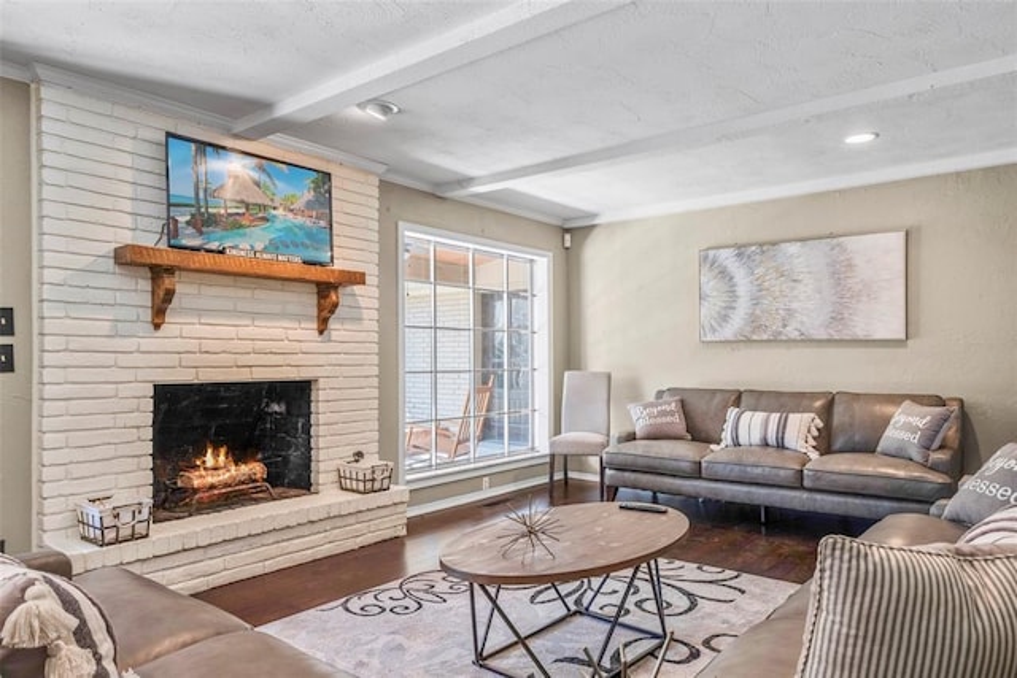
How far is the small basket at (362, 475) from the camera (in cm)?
421.9
